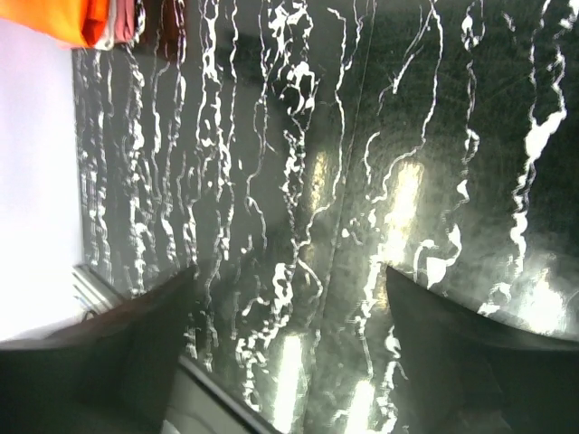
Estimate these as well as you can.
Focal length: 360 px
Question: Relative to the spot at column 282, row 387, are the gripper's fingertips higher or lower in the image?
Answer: higher

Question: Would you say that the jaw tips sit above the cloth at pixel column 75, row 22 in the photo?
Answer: no

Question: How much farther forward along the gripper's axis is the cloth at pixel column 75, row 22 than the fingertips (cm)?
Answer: 37

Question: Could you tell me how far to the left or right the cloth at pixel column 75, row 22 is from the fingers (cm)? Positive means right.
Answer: -25

